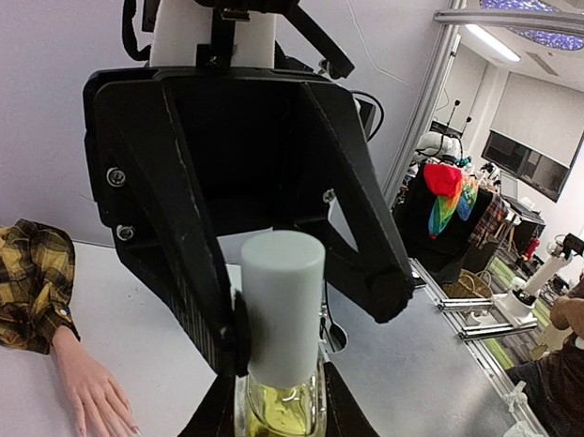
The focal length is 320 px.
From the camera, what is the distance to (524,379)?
762mm

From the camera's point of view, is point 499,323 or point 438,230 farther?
point 438,230

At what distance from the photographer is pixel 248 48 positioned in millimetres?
114

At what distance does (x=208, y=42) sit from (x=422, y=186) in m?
1.544

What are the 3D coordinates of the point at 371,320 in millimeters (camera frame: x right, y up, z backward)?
(195, -249, -742)

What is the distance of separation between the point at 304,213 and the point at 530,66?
549.6 centimetres

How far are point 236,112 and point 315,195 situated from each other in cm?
4.5

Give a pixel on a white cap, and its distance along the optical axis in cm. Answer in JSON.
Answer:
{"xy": [284, 307], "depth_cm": 5.5}

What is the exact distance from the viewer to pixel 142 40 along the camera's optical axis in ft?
1.708

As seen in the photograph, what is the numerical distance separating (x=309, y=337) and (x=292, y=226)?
0.238ft

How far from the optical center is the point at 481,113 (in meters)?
4.712

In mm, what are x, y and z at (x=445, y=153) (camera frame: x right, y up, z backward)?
(1016, 425, -1922)

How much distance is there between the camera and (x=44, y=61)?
1.571 ft

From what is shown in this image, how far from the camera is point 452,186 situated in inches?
53.29

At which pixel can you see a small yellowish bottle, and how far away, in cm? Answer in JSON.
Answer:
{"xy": [282, 404], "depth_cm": 6.4}

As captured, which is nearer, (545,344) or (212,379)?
(212,379)

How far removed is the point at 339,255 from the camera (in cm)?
10.4

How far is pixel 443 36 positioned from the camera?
63.3 centimetres
